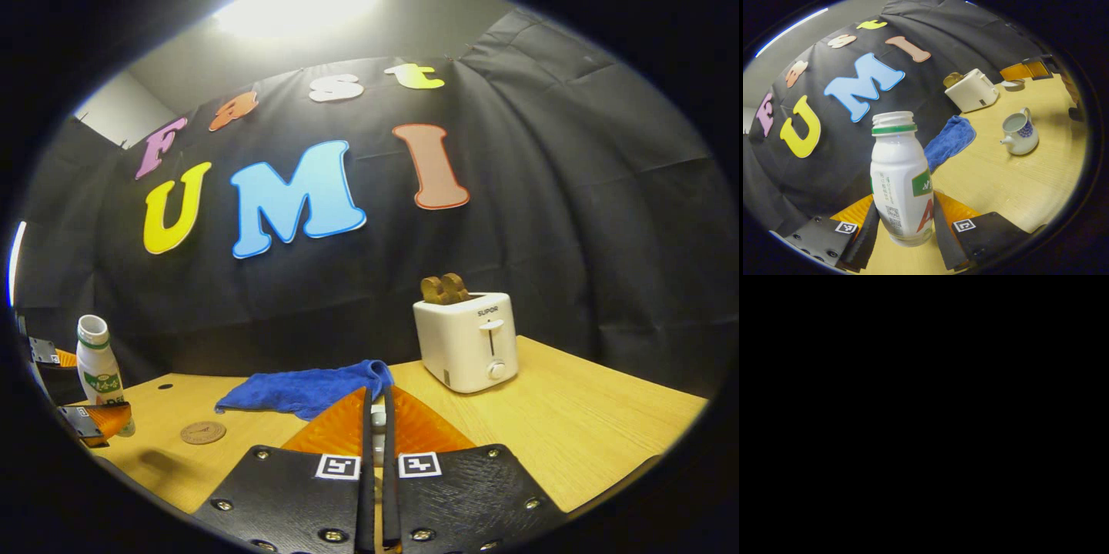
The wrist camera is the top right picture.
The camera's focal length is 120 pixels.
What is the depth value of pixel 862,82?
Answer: 0.503 meters
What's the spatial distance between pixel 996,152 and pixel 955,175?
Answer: 0.136 meters
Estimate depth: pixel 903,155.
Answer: 0.085 meters
